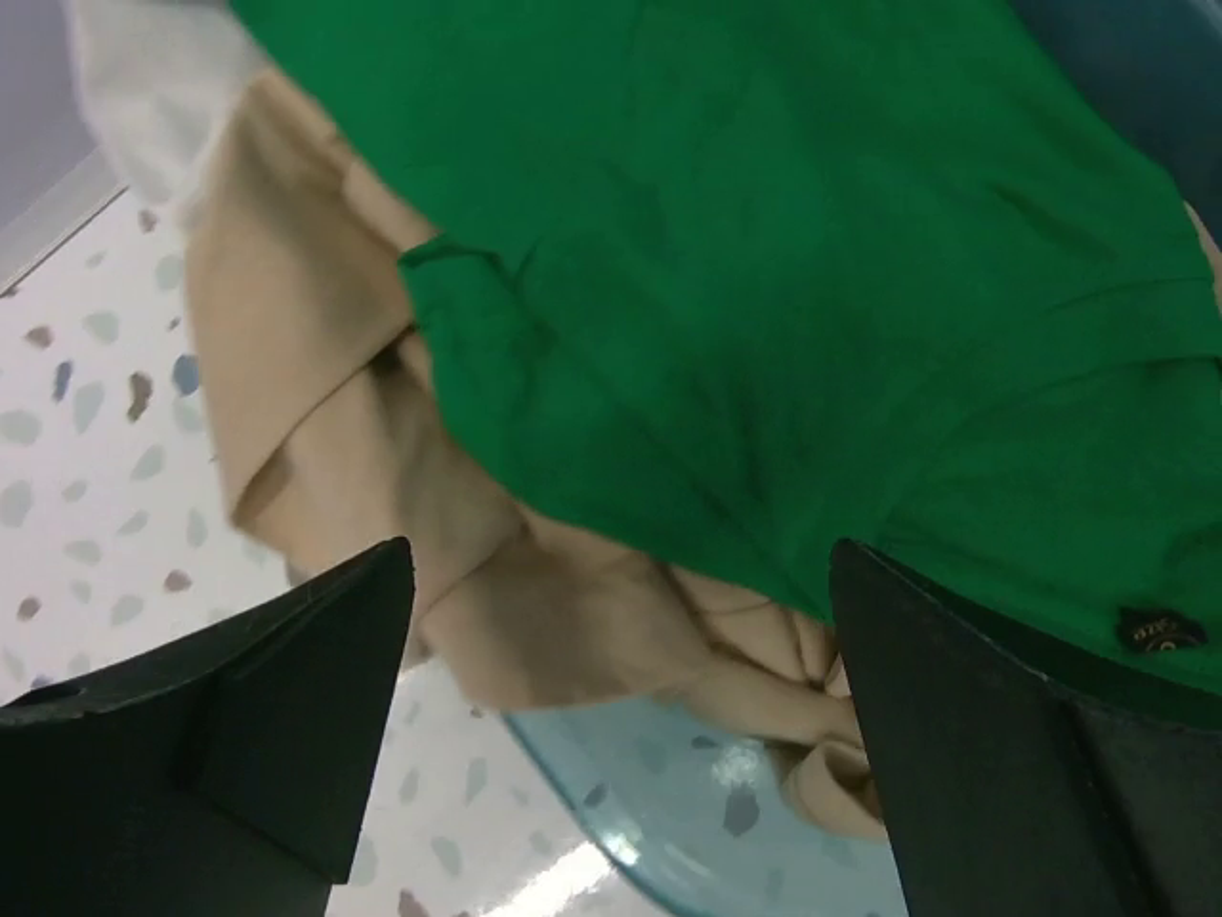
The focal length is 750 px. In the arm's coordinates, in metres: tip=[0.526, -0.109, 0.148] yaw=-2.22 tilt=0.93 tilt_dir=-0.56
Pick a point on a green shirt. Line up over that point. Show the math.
Green shirt: at (802, 268)
Going straight down, the gripper lands at: (643, 548)
Gap right in the picture ~ 0.039 m
Gap up in the picture ~ 0.063 m
Picture right, in the arm's axes = (cos(yaw), sin(yaw)) = (cos(-2.22), sin(-2.22)) = (-0.605, -0.797)
Picture up, in the arm's axes = (-sin(yaw), cos(yaw)) = (0.797, -0.605)
Move = gap right * picture right + gap up * picture up = 0.039 * (-0.605, -0.797) + 0.063 * (0.797, -0.605) = (0.027, -0.069) m
New position = tip + move = (0.526, -0.109) + (0.027, -0.069) = (0.553, -0.178) m
Distance to move = sqrt(0.027**2 + (-0.069)**2) = 0.074 m
Already lined up (within 0.02 m)? 0.074 >= 0.02, so no
